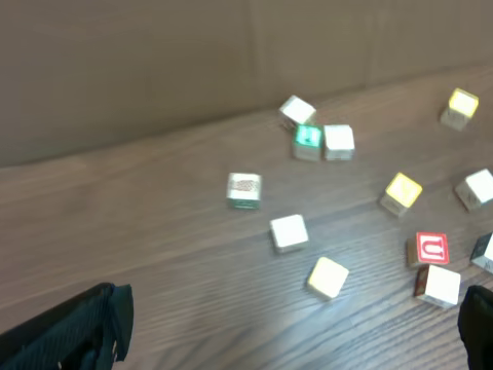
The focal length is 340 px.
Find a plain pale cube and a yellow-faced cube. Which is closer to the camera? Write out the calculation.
Plain pale cube: at (328, 276), depth ≈ 32.0 cm
Yellow-faced cube: at (403, 189), depth ≈ 35.8 cm
Compare the depths: 32.0 < 35.8
Closer to the camera: plain pale cube
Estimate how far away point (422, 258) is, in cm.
32.8
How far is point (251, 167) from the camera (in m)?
0.407
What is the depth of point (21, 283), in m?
0.350
